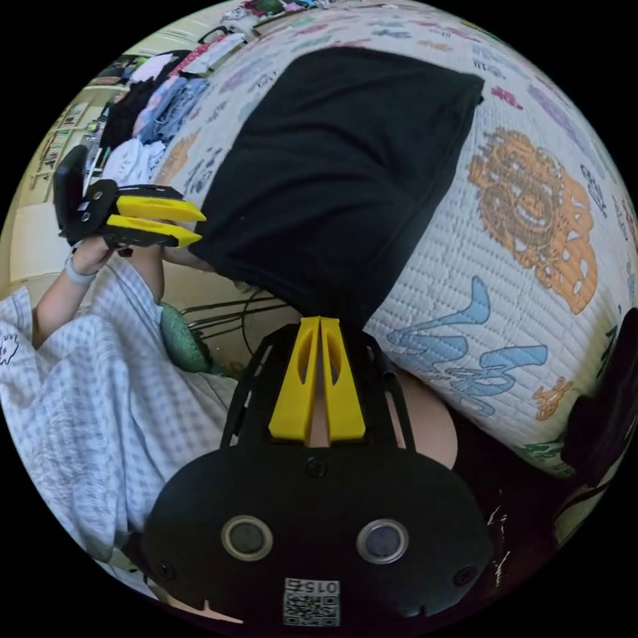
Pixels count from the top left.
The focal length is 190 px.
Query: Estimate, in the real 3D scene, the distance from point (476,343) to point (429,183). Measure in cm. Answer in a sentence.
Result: Point (476,343) and point (429,183) are 12 centimeters apart.
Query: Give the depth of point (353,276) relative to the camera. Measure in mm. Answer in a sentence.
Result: Point (353,276) is at a depth of 140 millimeters.
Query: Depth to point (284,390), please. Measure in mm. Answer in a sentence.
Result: Point (284,390) is at a depth of 72 millimeters.
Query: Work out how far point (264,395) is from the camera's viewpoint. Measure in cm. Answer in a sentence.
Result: From the viewpoint of this photo, point (264,395) is 7 centimeters away.
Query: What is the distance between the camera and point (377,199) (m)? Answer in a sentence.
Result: In this image, the depth of point (377,199) is roughly 0.12 meters.
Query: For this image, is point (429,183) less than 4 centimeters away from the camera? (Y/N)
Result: N
